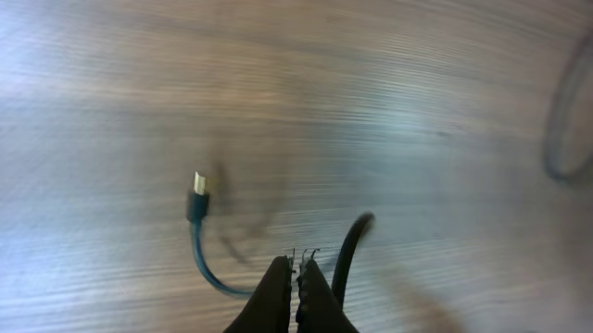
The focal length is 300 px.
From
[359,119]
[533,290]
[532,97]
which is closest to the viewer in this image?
[359,119]

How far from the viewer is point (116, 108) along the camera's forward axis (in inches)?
7.62

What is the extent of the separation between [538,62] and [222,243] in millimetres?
376

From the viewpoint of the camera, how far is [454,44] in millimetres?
275

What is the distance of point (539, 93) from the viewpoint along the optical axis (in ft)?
1.105

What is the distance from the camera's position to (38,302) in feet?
0.690

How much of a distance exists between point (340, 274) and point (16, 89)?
0.291 m

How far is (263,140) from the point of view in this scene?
235mm

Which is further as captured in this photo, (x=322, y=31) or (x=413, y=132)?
(x=413, y=132)

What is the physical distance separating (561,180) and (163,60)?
501 millimetres

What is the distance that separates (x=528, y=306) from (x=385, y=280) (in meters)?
0.320

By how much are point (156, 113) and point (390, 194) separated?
0.221 meters

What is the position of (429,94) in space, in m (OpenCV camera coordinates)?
(0.124, -0.068, 0.281)

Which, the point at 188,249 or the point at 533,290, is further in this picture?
the point at 533,290

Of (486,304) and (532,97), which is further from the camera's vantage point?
(486,304)

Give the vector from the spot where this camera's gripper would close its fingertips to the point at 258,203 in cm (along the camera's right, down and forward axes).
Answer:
(-3.1, -0.4, 15.5)

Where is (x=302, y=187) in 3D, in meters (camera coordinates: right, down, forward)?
(0.005, 0.017, 0.261)

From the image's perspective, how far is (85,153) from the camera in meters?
0.194

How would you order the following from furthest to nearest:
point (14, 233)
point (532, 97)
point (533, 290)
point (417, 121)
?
point (533, 290)
point (532, 97)
point (417, 121)
point (14, 233)

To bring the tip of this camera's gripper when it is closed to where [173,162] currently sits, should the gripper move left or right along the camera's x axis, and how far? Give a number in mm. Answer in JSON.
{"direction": "left", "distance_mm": 88}

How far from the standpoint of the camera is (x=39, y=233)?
0.198 m

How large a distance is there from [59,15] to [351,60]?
194mm

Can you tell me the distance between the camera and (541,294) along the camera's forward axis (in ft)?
1.572

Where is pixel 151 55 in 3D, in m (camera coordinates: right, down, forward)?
(-0.094, -0.072, 0.192)

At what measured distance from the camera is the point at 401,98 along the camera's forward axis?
271mm

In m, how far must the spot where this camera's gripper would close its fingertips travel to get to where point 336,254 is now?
0.213

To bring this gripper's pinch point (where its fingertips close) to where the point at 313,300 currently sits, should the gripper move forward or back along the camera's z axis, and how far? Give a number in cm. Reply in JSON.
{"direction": "back", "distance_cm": 2.9}
